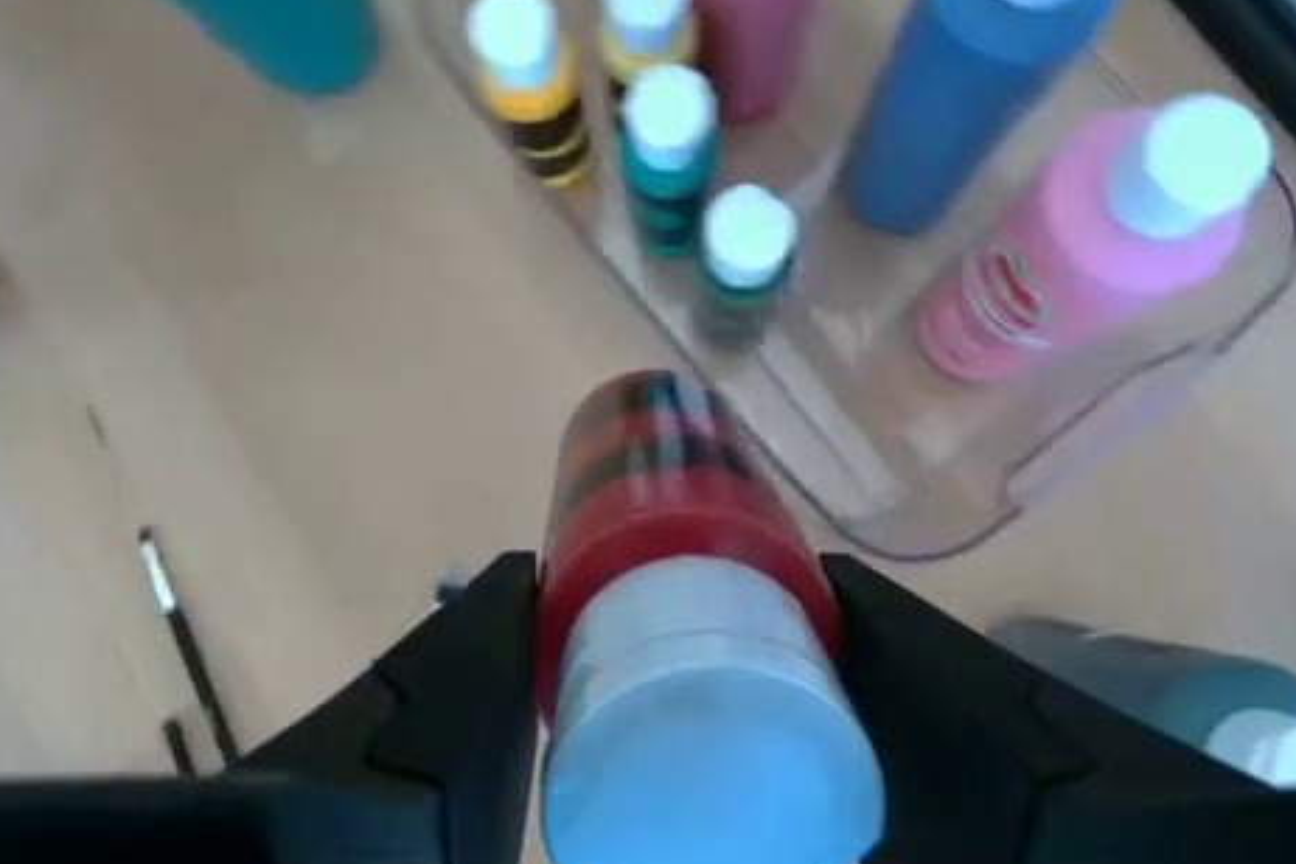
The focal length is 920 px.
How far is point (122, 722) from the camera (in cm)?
38.1
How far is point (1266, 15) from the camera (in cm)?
35.6
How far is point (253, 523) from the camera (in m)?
0.385
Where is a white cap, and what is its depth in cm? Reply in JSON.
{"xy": [1185, 175], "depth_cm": 20.7}
